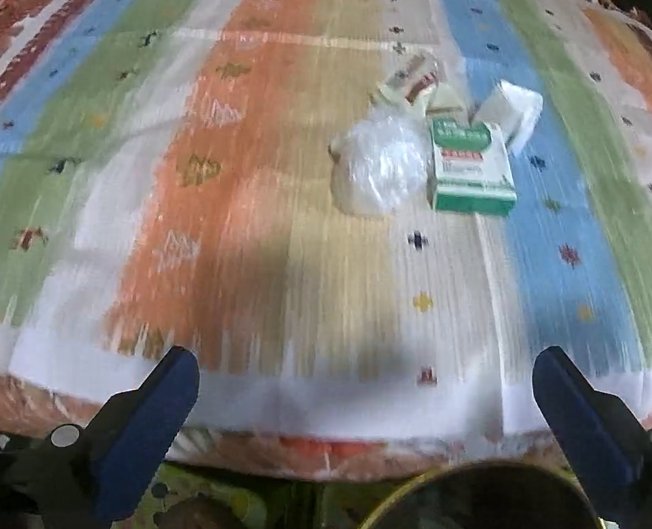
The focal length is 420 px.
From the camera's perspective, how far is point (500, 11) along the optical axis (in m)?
0.572

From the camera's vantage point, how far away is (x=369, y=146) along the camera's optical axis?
29.9 cm

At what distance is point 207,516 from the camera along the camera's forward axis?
0.446 m

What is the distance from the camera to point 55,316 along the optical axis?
0.882ft

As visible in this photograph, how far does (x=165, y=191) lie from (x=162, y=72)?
0.190m

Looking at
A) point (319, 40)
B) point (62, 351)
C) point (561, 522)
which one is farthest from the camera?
point (319, 40)

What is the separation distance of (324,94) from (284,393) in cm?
30.6

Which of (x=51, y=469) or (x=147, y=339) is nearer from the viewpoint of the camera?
(x=51, y=469)

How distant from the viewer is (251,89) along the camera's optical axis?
0.413 metres

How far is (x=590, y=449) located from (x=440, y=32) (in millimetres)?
576

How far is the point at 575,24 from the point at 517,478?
0.787 meters

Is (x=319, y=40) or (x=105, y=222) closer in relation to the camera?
(x=105, y=222)

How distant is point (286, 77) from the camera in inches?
16.79

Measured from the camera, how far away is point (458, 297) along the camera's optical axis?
11.75 inches

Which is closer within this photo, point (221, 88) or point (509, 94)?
point (509, 94)

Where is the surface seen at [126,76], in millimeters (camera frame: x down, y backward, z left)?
(-219, -421, 246)

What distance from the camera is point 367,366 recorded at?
0.898 ft

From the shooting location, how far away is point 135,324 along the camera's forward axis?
278mm

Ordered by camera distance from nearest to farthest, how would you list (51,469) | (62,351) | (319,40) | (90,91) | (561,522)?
1. (51,469)
2. (62,351)
3. (561,522)
4. (90,91)
5. (319,40)

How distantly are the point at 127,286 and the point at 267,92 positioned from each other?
0.249 m

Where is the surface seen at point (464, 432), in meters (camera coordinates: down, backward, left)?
(0.116, -0.255, -0.092)

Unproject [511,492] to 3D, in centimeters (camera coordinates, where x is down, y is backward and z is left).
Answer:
(25.2, -36.7, -19.2)

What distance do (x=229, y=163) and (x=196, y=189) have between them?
0.040m
